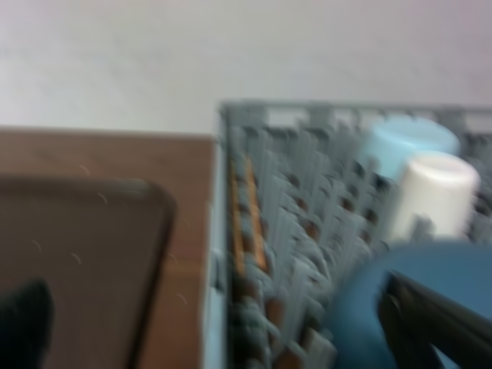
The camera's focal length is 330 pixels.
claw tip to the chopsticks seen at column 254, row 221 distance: 10.9 in
